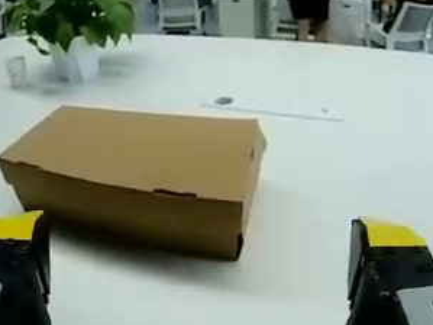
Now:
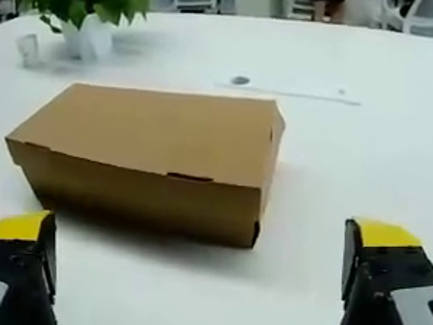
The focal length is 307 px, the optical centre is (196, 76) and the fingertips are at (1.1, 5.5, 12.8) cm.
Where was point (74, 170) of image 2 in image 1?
[64, 188]
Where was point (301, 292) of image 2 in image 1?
[287, 301]
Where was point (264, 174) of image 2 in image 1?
[246, 190]
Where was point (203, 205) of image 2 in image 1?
[187, 219]
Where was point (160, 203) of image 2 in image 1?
[146, 219]
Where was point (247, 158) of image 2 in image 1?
[230, 175]
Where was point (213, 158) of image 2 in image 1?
[197, 176]
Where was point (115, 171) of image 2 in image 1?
[103, 189]
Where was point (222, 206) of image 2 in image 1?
[206, 220]
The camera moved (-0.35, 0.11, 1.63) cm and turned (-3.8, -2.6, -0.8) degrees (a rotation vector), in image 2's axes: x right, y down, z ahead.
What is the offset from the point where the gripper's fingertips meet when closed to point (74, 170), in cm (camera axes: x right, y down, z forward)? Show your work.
Match in image 1: (64, 188)
Lens distortion: too large to triangulate
Depth ≈ 29.1 cm
Right of the camera ≈ -12.7 cm
Down from the camera ≈ 9.8 cm
From the fingertips = (right, down, depth) − fingertips = (-12.7, 9.8, 29.1) − (1.1, 5.5, 12.8) = (-13.8, 4.3, 16.3) cm
Is that point where the fingertips would close? no
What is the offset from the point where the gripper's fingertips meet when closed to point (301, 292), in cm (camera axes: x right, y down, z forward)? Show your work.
Match in image 1: (287, 301)
Lens distortion: too large to triangulate
Depth ≈ 21.3 cm
Right of the camera ≈ 9.4 cm
Down from the camera ≈ 19.3 cm
From the fingertips = (right, down, depth) − fingertips = (9.4, 19.3, 21.3) − (1.1, 5.5, 12.8) = (8.3, 13.8, 8.5) cm
Is that point where the fingertips would close? no
